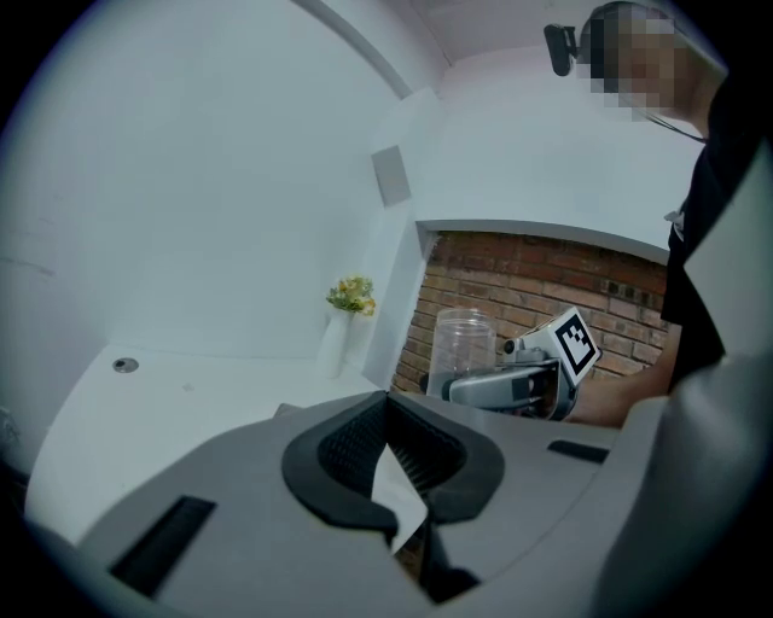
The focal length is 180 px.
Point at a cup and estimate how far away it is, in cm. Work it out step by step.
Pixel: (461, 343)
Endpoints: (432, 350), (495, 358)
Apparent span = √((495 − 432)² + (358 − 350)²) = 64 px
Actual span ≈ 6.0 cm
Depth = focal length × actual span / apparent span = 180 × 6.0 / 64 = 16.9 cm
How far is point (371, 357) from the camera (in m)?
0.705
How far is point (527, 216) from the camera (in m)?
0.442
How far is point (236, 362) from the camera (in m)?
0.439
